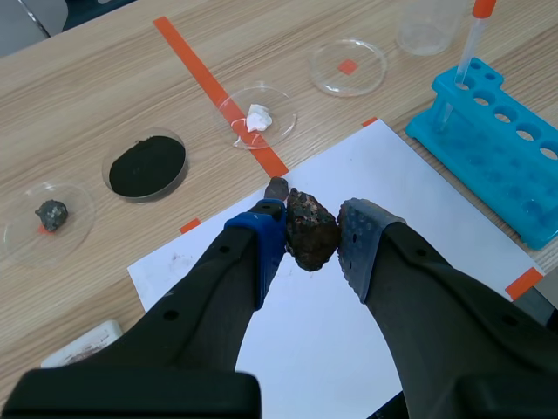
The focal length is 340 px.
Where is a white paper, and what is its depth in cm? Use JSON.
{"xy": [315, 348], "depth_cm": 26.9}
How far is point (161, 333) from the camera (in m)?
0.071
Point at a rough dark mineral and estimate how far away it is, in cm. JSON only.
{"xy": [53, 211], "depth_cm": 32.8}
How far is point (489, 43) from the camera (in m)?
0.412
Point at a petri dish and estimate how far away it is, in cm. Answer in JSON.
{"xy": [347, 67], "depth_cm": 40.9}
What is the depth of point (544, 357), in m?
0.063
